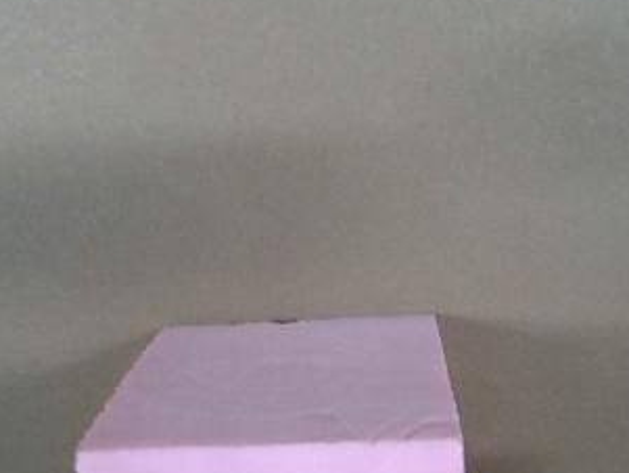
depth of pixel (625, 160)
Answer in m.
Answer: Maybe 0.169 m.
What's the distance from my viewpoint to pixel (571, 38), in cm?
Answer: Its depth is about 16.4 cm.
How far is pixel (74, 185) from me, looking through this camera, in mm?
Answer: 177 mm.
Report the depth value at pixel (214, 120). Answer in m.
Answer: I'd estimate 0.171 m.
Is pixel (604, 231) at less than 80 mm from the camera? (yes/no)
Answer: no
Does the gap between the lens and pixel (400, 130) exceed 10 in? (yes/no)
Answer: no
